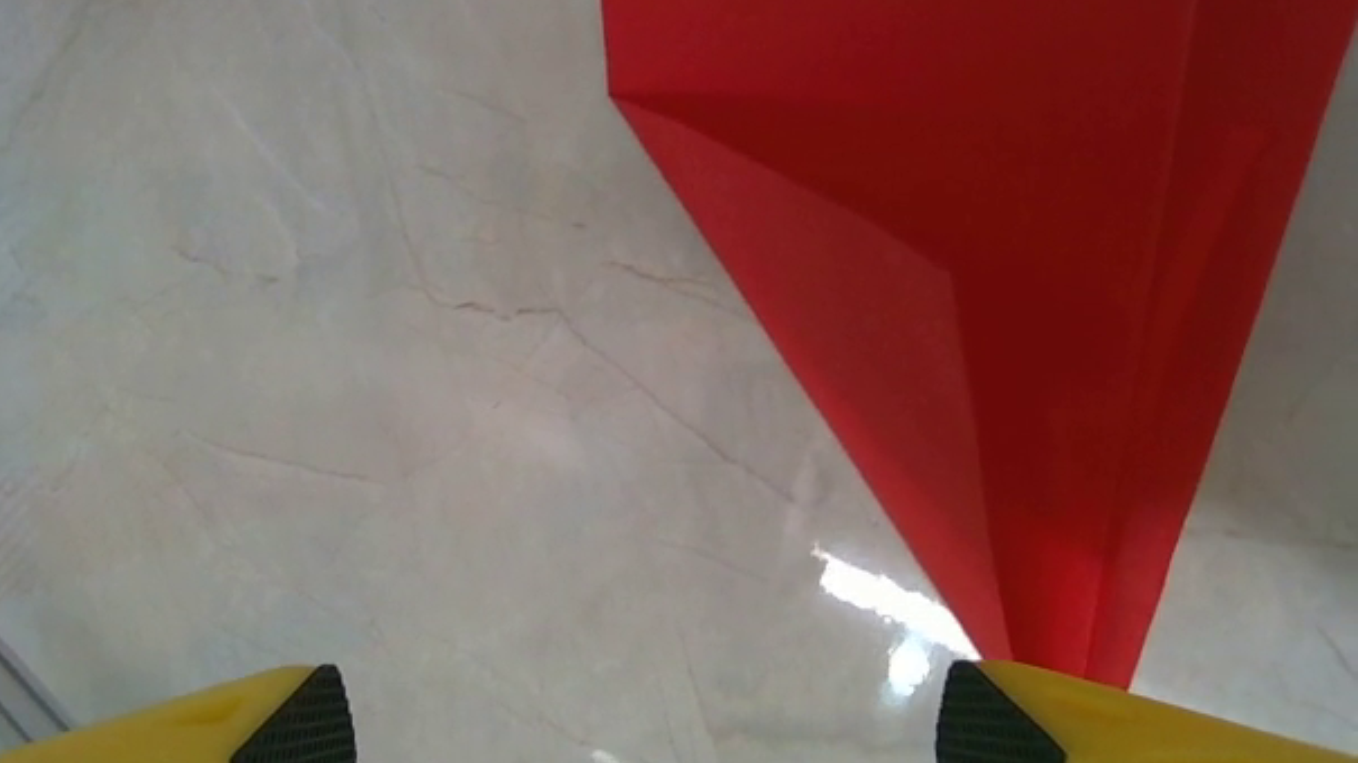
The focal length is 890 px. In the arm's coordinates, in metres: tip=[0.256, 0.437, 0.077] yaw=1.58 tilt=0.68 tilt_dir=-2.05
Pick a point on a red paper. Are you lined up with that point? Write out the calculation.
Red paper: at (982, 97)
Going straight down, the gripper lands at: (863, 540)
Error right in the image ≈ 0.016 m
Error up in the image ≈ 0.068 m
Image right, in the arm's axes = (cos(yaw), sin(yaw)) = (cos(1.58), sin(1.58)) = (-0.009, 1.000)
Image up, in the arm's axes = (-sin(yaw), cos(yaw)) = (-1.000, -0.009)
Move = error right × image right + error up × image up = 0.016 × (-0.009, 1.000) + 0.068 × (-1.000, -0.009) = (-0.068, 0.015) m
Target = tip + move = (0.256, 0.437) + (-0.068, 0.015) = (0.188, 0.452) m
Length of the move = √((-0.068)² + 0.015²) = 0.070 m
Lined up (within 0.02 m)? 0.070 ≥ 0.02, so no
